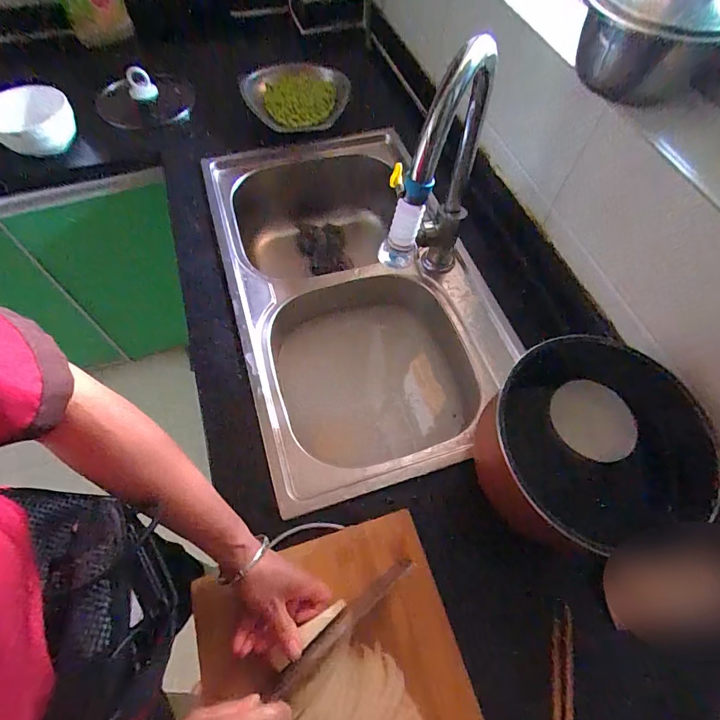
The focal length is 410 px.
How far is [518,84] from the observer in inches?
22.16

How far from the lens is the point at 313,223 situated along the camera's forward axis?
94.4cm

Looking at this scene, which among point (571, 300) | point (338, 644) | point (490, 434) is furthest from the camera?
point (571, 300)

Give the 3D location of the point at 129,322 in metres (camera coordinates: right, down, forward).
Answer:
(-0.561, -0.092, 1.007)

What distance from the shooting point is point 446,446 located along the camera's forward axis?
577 millimetres

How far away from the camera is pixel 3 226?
0.834m

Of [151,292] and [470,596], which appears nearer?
[470,596]

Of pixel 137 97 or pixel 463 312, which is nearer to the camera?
pixel 463 312

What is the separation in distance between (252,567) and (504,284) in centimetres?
59.3

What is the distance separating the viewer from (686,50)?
439mm

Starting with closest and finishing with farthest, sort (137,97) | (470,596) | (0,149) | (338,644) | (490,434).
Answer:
(338,644)
(470,596)
(490,434)
(0,149)
(137,97)

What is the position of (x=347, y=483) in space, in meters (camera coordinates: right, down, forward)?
(-0.017, 0.161, 0.539)

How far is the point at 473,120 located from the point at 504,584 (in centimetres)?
56.2

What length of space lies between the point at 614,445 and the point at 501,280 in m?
0.342

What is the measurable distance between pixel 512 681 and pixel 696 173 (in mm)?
641

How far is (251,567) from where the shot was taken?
1.327ft

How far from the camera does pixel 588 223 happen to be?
611 millimetres

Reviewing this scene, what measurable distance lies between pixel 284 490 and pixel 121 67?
89.2cm

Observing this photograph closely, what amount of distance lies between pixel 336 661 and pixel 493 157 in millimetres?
759

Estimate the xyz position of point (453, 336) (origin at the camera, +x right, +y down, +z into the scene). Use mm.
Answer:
(162, -41, 714)

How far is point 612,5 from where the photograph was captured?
0.449 metres

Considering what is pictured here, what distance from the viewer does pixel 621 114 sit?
0.495 m

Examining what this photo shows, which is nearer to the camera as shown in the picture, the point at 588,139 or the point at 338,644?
the point at 338,644
